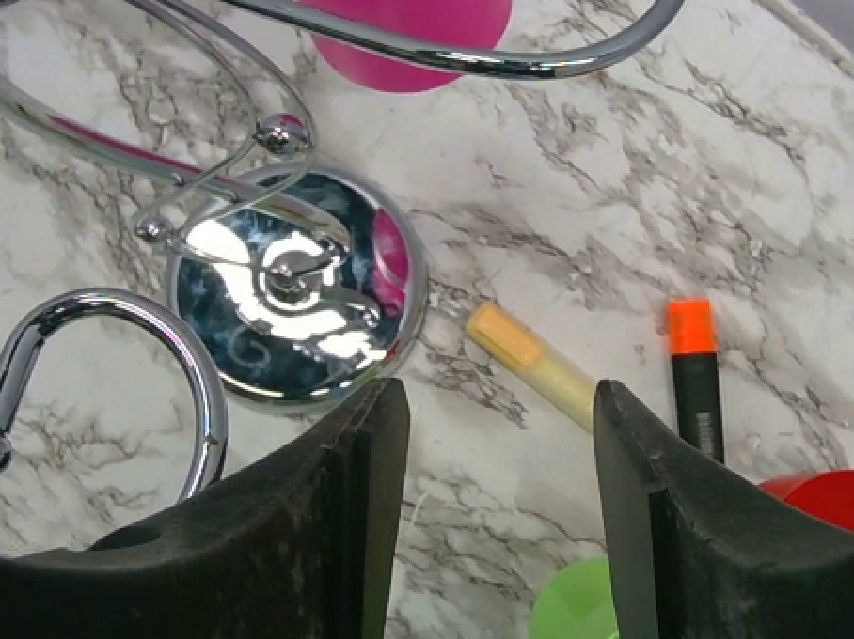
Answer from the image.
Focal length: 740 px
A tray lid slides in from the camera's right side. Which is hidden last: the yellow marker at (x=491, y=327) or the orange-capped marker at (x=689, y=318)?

the yellow marker

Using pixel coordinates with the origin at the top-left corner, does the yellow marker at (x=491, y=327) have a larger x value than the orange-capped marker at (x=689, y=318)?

no

